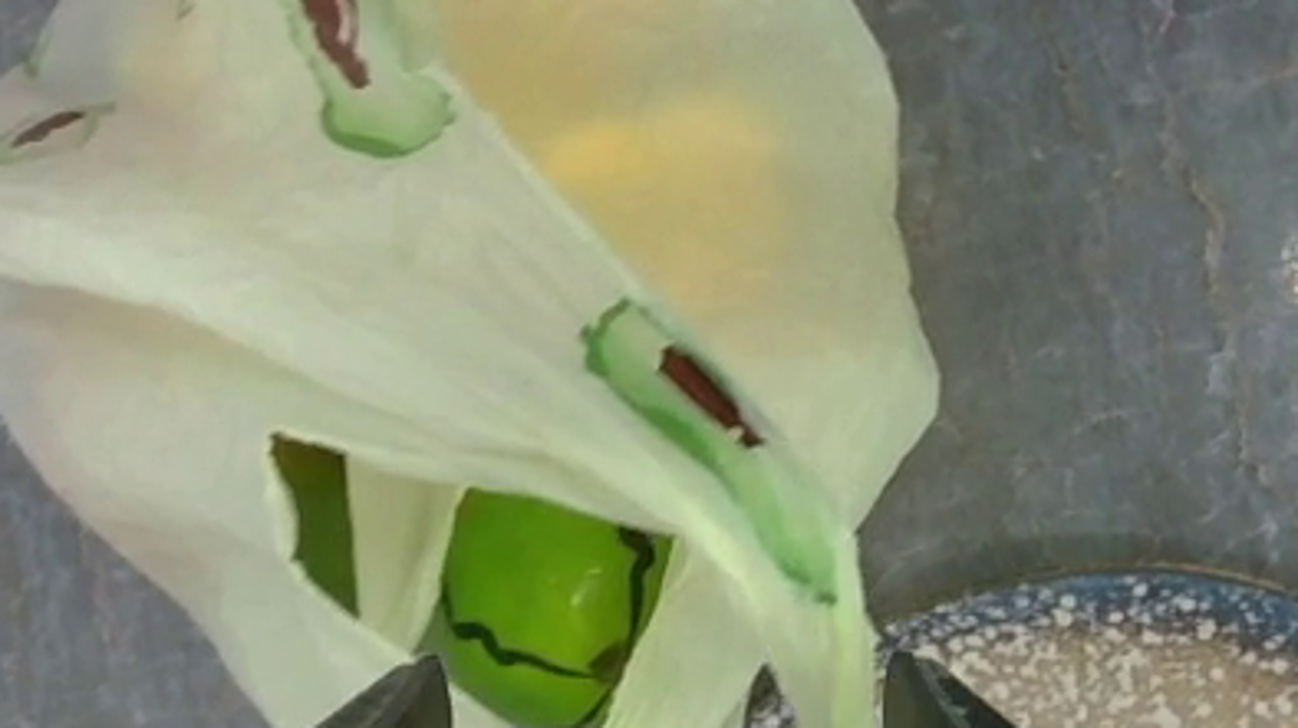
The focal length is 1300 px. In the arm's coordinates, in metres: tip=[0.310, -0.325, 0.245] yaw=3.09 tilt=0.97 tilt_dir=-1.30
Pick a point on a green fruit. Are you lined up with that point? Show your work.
Green fruit: at (551, 588)
Spot straight below the gripper: (1014, 610)
Error right in the picture ≈ -0.103 m
Error up in the picture ≈ 0.006 m
Picture right, in the arm's axes = (cos(yaw), sin(yaw)) = (cos(3.09), sin(3.09)) = (-0.999, 0.052)
Picture up, in the arm's axes = (-sin(yaw), cos(yaw)) = (-0.052, -0.999)
Move = error right × picture right + error up × picture up = -0.103 × (-0.999, 0.052) + 0.006 × (-0.052, -0.999) = (0.103, -0.011) m
Goal = tip + move = (0.310, -0.325) + (0.103, -0.011) = (0.413, -0.336) m
Distance to move = √(0.103² + (-0.011)²) = 0.104 m
Lined up (within 0.02 m)? 0.104 ≥ 0.02, so no
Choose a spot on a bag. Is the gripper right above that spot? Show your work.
Bag: at (443, 133)
Spot straight below the gripper: (1014, 610)
Error right in the picture ≈ -0.070 m
Error up in the picture ≈ 0.090 m
Picture right, in the arm's axes = (cos(yaw), sin(yaw)) = (cos(3.09), sin(3.09)) = (-0.999, 0.052)
Picture up, in the arm's axes = (-sin(yaw), cos(yaw)) = (-0.052, -0.999)
Move = error right × picture right + error up × picture up = -0.070 × (-0.999, 0.052) + 0.090 × (-0.052, -0.999) = (0.065, -0.094) m
Goal = tip + move = (0.310, -0.325) + (0.065, -0.094) = (0.375, -0.419) m
Distance to move = √(0.065² + (-0.094)²) = 0.114 m
Lined up (within 0.02 m)? 0.114 ≥ 0.02, so no
